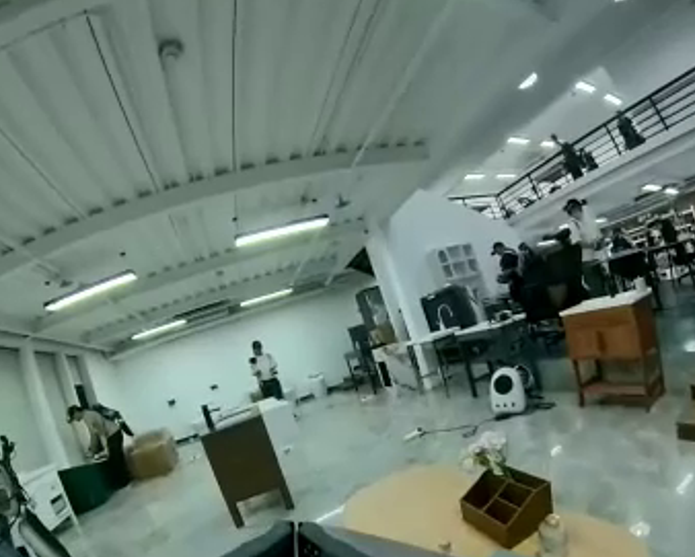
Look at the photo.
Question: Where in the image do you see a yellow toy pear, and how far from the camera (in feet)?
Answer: Can't see any yellow toy pear.

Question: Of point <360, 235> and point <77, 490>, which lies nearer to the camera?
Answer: point <77, 490>

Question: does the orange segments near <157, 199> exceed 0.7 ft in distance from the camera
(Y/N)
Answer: No orange segments visible.

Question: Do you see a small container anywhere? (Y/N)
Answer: Y.

